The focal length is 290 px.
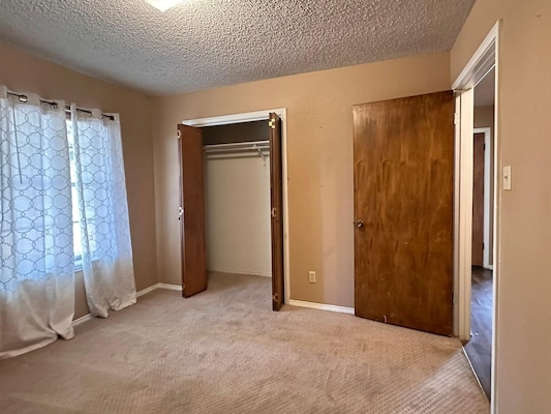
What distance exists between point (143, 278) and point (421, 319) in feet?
10.1

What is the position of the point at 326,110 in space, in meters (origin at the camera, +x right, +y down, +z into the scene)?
(0.51, -0.96, 2.86)

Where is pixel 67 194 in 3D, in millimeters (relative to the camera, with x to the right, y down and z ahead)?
(-1807, -119, 2671)

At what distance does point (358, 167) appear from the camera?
2.63 metres

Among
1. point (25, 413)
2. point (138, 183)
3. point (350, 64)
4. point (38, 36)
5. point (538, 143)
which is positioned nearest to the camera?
point (538, 143)

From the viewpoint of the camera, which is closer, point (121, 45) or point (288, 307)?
point (121, 45)

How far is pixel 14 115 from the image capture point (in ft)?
7.72

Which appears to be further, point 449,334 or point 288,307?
point 288,307

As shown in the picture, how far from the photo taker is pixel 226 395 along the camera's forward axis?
1.85 metres

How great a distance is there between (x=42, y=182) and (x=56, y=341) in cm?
132

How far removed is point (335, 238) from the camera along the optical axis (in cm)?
293

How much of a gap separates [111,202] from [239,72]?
1.86 m

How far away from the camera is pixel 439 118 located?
2253 mm

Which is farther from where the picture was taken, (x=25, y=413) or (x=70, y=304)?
(x=70, y=304)

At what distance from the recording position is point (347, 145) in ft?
9.15

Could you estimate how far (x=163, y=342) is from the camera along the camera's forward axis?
2.51 metres

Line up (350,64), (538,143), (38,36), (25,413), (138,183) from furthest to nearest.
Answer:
(138,183) → (350,64) → (38,36) → (25,413) → (538,143)

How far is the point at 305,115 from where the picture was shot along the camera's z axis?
2.95m

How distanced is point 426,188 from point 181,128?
258cm

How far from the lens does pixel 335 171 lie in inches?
113

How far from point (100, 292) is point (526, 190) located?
137 inches

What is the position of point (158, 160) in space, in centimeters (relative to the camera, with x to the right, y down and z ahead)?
(-146, -58, 376)

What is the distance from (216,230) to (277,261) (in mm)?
1777
